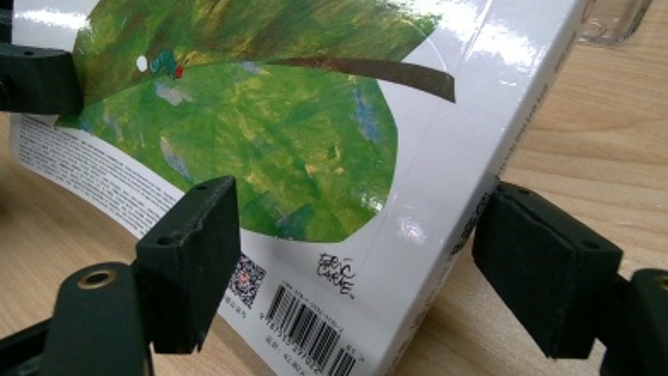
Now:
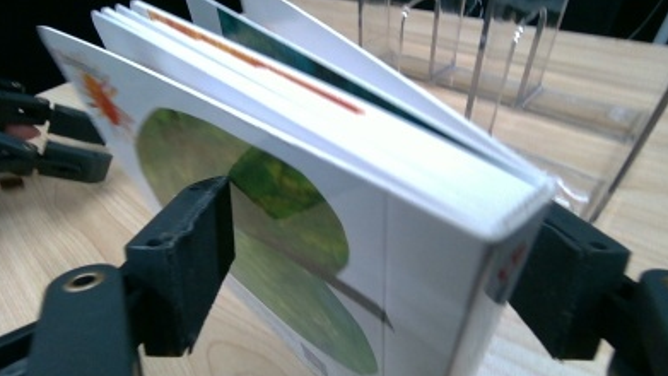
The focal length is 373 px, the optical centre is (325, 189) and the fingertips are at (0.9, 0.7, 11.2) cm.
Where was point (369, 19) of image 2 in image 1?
out of view
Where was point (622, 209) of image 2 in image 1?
[666, 16]
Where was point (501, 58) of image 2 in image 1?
out of view
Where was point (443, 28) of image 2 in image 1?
out of view
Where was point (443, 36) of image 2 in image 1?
out of view
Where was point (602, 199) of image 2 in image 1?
[639, 8]
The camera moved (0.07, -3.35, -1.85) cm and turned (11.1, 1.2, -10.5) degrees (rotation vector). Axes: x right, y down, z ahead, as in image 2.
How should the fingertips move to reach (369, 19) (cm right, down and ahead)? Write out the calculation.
In image 1: out of view, so can't triangulate
Depth ≈ 23.9 cm
Right of the camera = (x - centre x) × depth / focal length = (369 - 325) × 23.9 / 373 = 2.8 cm
Down from the camera = (y - centre y) × depth / focal length = (19 - 189) × 23.9 / 373 = -10.9 cm
Offset = (right, down, depth) - fingertips = (2.8, -10.9, 23.9) - (0.9, 0.7, 11.2) = (1.9, -11.6, 12.7) cm
Between the fingers? no
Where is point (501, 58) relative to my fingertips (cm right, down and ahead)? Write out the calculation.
In image 1: out of view, so can't triangulate
Depth ≈ 21.3 cm
Right of the camera = (x - centre x) × depth / focal length = (501 - 325) × 21.3 / 373 = 10.1 cm
Down from the camera = (y - centre y) × depth / focal length = (58 - 189) × 21.3 / 373 = -7.5 cm
Offset = (right, down, depth) - fingertips = (10.1, -7.5, 21.3) - (0.9, 0.7, 11.2) = (9.2, -8.2, 10.1) cm
Between the fingers? no
